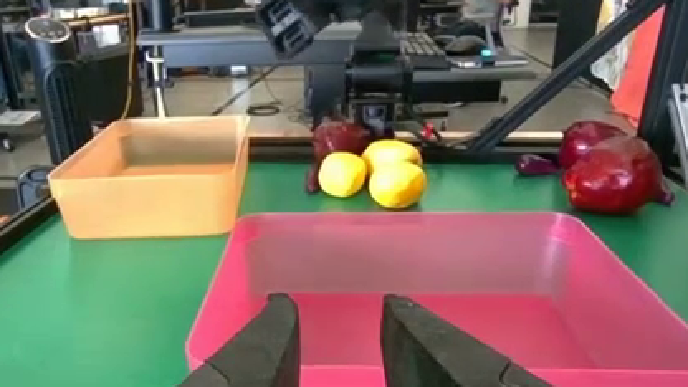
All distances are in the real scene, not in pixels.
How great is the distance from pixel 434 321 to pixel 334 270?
13.47 inches

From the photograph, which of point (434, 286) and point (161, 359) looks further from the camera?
point (434, 286)

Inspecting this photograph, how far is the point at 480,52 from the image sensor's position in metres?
1.442

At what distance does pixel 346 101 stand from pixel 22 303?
473mm

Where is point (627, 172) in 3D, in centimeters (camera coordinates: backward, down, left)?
(-57.8, -2.0, -28.8)

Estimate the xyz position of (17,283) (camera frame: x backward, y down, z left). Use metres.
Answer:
(-0.442, 0.079, 0.289)

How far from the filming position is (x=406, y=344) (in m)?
0.088

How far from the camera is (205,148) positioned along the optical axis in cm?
74.6

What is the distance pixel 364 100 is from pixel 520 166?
0.221m

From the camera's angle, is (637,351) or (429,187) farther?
(429,187)

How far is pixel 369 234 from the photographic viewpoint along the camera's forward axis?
0.422 metres

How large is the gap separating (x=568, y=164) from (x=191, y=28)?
2.840 ft

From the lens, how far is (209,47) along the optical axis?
112.2cm

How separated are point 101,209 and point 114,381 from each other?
0.731 ft

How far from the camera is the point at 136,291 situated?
433mm

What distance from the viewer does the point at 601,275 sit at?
0.359m

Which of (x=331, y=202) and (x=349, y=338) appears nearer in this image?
(x=349, y=338)

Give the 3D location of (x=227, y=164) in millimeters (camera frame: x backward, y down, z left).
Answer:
(-751, -41, 166)

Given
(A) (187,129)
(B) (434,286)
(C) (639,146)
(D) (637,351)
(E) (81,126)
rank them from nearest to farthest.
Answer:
1. (D) (637,351)
2. (B) (434,286)
3. (C) (639,146)
4. (A) (187,129)
5. (E) (81,126)

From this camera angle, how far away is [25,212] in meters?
0.560

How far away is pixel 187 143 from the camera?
2.434ft

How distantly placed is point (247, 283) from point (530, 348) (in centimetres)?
20.9

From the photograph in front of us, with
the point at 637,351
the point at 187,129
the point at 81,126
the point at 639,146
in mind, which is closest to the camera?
the point at 637,351
